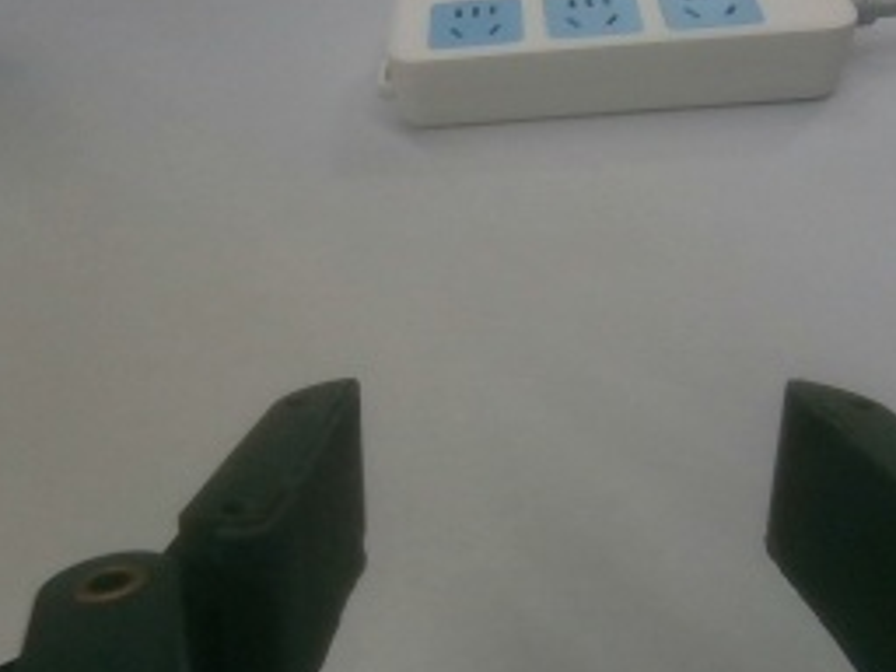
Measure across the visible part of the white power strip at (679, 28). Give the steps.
Real span: about 16.2 cm
Endpoints: (390, 50), (855, 16)
Apparent span = sqrt((855 - 390)^2 + (50 - 16)^2) = 466 px
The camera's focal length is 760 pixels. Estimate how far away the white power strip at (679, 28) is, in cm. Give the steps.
Depth = focal length * real span / apparent span = 760 * 16.2 / 466 = 26.4 cm
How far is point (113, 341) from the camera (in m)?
0.235
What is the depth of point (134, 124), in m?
0.307
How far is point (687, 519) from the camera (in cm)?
18.6
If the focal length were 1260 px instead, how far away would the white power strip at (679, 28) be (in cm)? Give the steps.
Depth = focal length * real span / apparent span = 1260 * 16.2 / 466 = 43.8 cm
